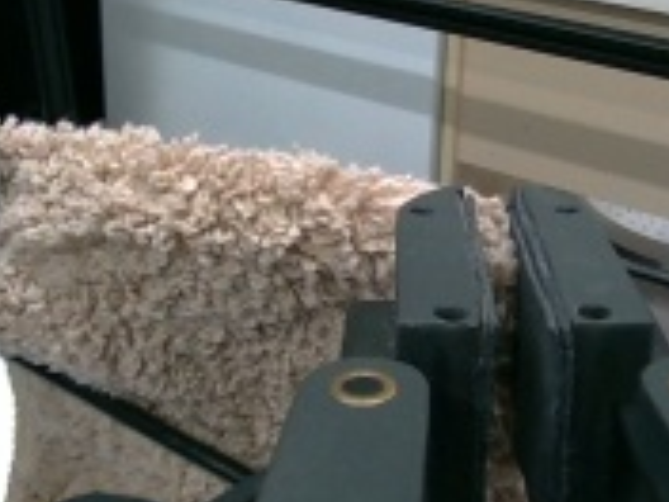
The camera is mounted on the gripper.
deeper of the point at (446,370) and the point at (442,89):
The point at (442,89).
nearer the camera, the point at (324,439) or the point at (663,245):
The point at (324,439).
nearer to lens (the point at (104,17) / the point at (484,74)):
The point at (484,74).
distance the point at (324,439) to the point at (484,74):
1.5 metres.
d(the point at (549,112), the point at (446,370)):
1.4 metres.
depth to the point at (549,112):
1.4 metres.
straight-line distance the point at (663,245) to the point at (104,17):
1.4 metres.
